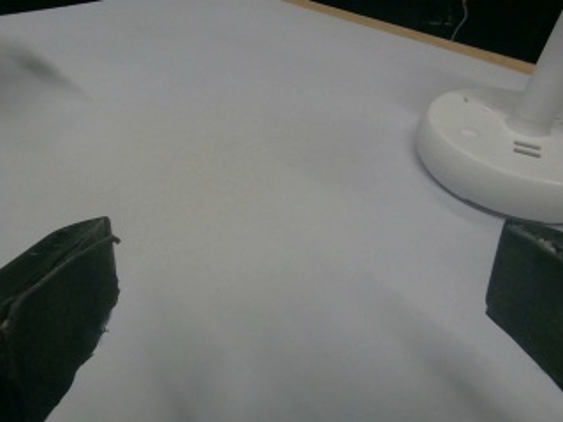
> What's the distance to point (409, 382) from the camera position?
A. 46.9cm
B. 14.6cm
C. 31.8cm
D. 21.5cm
B
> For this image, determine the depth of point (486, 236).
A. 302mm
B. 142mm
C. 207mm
C
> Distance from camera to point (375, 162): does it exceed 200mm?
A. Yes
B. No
A
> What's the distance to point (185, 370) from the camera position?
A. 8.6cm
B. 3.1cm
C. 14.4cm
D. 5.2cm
C
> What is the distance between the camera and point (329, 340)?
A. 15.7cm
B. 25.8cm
A
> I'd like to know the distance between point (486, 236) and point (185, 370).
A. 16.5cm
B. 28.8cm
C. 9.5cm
A
